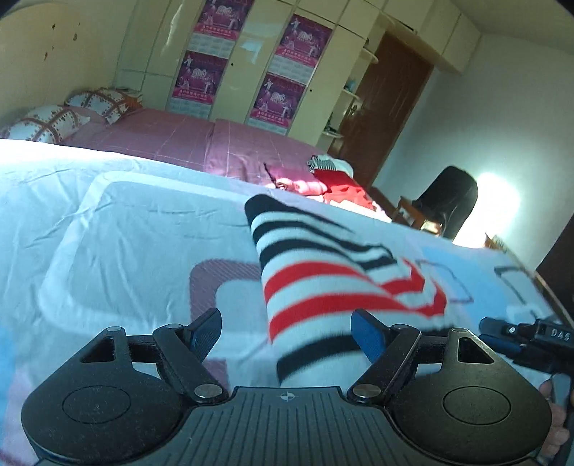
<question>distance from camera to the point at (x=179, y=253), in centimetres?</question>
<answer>25 cm</answer>
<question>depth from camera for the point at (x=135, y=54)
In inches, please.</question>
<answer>68 in</answer>
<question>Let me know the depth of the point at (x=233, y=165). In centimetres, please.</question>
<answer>107 cm</answer>
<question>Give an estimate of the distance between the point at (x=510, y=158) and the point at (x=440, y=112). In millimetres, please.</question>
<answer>1197 mm</answer>
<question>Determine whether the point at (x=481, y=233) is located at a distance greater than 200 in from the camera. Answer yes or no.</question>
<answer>no</answer>
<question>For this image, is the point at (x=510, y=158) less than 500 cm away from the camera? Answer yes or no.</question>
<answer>yes</answer>
